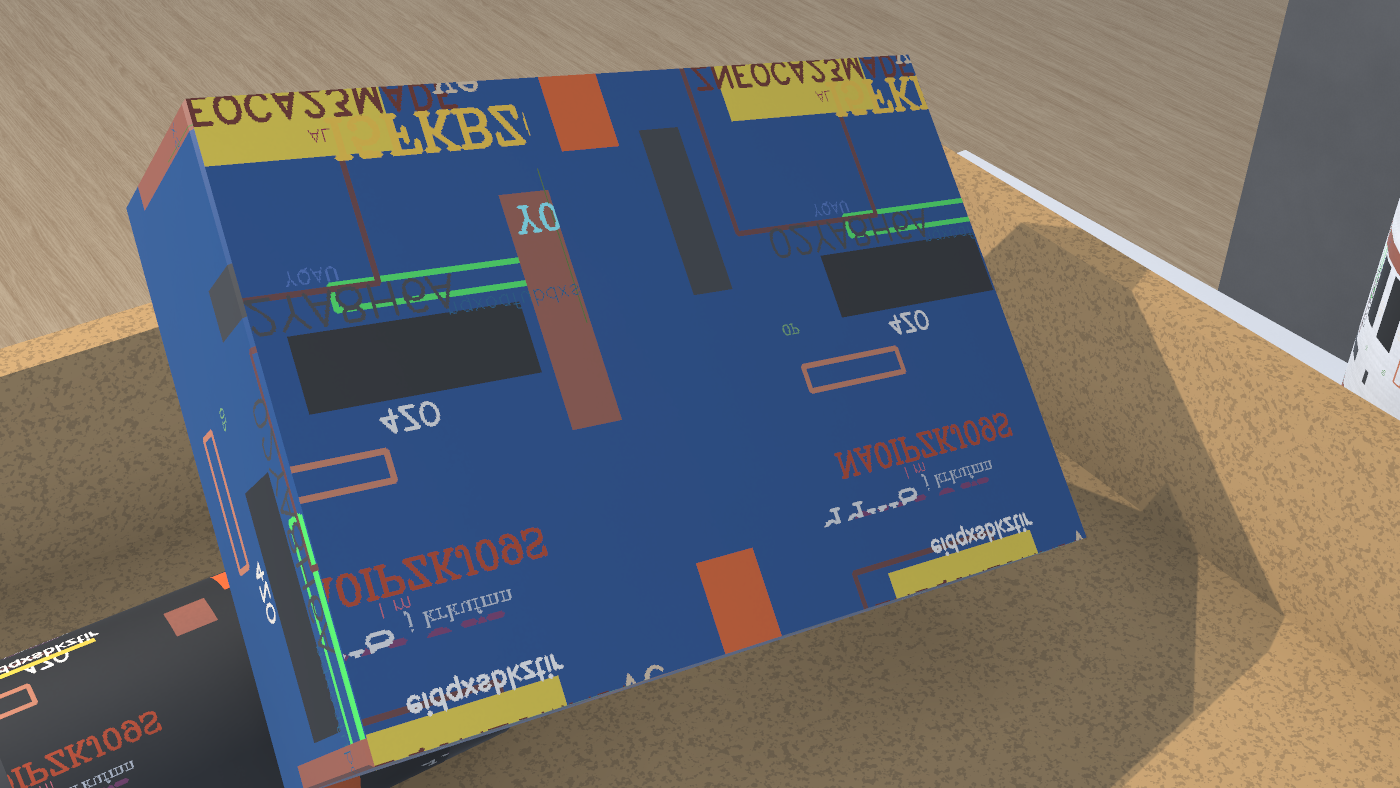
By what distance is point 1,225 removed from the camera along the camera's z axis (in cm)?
242.4

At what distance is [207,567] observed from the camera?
0.485 meters

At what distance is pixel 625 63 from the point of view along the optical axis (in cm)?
290.2

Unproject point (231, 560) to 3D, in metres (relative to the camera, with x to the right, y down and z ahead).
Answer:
(-0.104, 0.037, 0.357)

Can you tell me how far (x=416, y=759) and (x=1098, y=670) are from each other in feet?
0.634

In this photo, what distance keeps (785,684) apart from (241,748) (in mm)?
154

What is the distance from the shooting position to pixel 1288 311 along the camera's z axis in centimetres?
90.0

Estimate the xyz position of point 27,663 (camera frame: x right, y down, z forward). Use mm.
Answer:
(-153, 61, 365)

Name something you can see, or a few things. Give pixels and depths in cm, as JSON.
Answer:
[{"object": "box", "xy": [577, 383], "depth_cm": 36.1}]

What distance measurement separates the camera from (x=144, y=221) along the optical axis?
36.8 cm

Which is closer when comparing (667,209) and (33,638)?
(667,209)

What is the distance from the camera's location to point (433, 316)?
34.8 centimetres

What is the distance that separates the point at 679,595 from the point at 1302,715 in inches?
7.72

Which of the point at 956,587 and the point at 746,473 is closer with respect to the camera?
the point at 746,473

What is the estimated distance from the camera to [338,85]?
9.241 ft

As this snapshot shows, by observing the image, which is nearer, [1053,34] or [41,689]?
[41,689]

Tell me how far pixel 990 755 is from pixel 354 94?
0.237 m

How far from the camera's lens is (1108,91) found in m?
2.836
